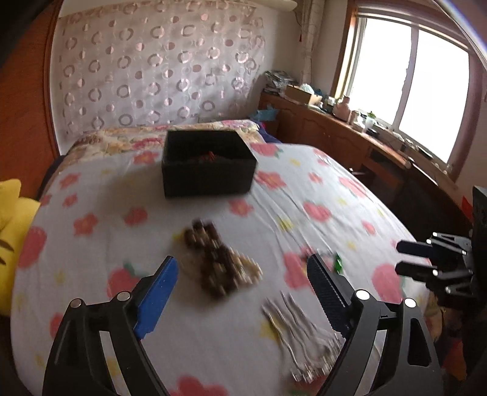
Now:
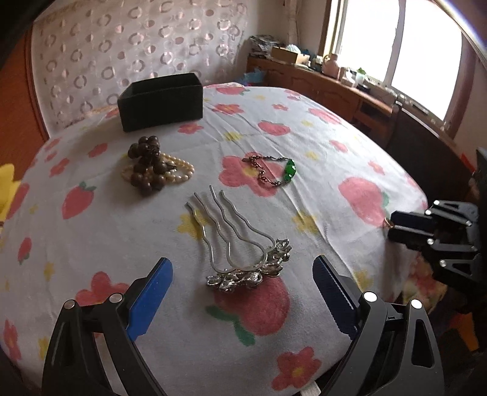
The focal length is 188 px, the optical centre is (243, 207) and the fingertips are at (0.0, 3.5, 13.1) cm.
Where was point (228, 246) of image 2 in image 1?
[302, 345]
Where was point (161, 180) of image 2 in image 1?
[233, 283]
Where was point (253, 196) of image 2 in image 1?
[314, 298]
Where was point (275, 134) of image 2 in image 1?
[319, 220]
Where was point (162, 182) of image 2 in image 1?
[234, 286]
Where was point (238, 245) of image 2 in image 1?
[309, 344]
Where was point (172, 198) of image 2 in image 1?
[246, 303]
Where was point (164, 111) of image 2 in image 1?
[214, 184]
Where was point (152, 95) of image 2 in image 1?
[203, 167]
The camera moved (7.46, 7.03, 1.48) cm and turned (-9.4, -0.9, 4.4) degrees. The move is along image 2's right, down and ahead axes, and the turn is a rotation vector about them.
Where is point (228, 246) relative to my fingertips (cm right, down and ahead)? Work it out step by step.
Match in image 1: (302, 345)
Lens distortion: too large to triangulate
Depth ≈ 13.4 cm
Right of the camera = (x − centre x) × depth ÷ focal length = (228 − 243) × 13.4 ÷ 188 = -1.1 cm
Down from the camera = (y − centre y) × depth ÷ focal length = (246 − 207) × 13.4 ÷ 188 = 2.8 cm
Offset = (right, down, depth) − fingertips = (-1.1, 2.8, 13.4) − (0.0, 3.5, 13.1) = (-1.1, -0.7, 0.3) cm
Is that point where the fingertips would close? maybe
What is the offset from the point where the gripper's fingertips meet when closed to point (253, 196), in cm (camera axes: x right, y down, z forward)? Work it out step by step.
Match in image 1: (314, 298)
Lens distortion: too large to triangulate
Depth ≈ 16.7 cm
Right of the camera = (x − centre x) × depth ÷ focal length = (253 − 243) × 16.7 ÷ 188 = 0.9 cm
Down from the camera = (y − centre y) × depth ÷ focal length = (196 − 207) × 16.7 ÷ 188 = -1.0 cm
Offset = (right, down, depth) − fingertips = (0.9, -1.0, 16.7) − (0.0, 3.5, 13.1) = (0.9, -4.5, 3.6) cm
Is that point where the fingertips would close? no
